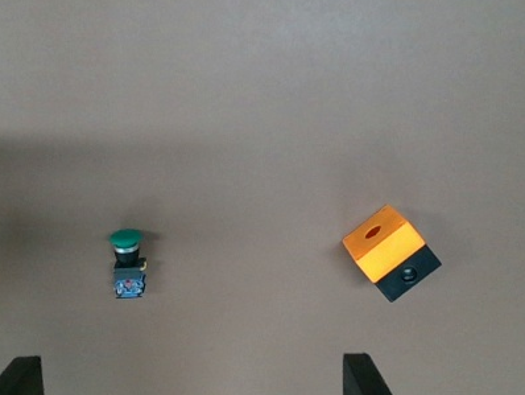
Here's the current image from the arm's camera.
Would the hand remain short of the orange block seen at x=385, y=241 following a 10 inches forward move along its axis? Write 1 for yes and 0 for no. 1
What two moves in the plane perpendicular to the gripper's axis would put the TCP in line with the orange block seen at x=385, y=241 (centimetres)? Go 18.8 centimetres to the right and 5.4 centimetres down.
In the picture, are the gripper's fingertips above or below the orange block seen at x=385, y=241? The gripper's fingertips appear below the orange block seen at x=385, y=241 in the picture.
